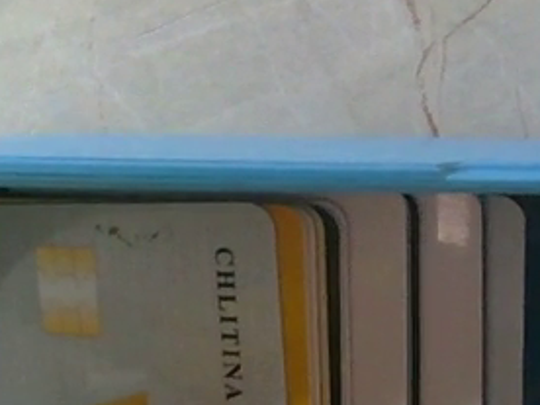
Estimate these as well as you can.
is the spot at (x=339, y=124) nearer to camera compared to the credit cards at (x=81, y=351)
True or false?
False
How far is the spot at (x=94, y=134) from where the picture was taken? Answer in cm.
About 11 cm
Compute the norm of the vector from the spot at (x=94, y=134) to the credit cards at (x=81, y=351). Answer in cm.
About 3 cm
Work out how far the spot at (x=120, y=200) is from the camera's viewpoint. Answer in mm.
About 87 mm
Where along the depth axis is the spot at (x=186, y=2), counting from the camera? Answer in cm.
About 11 cm
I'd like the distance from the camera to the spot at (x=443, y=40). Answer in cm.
About 11 cm
